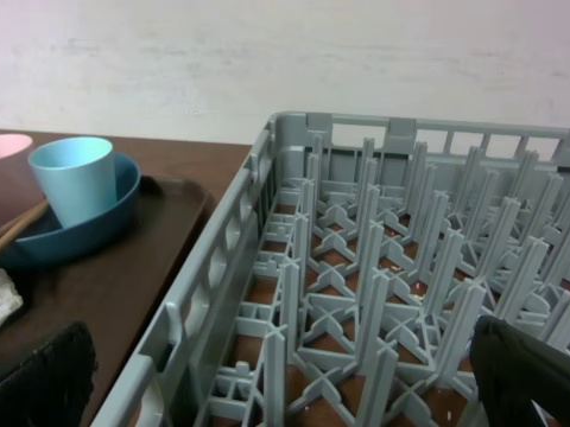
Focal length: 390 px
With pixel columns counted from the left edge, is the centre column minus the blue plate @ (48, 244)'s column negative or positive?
positive
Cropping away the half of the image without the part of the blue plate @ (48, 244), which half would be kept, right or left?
left
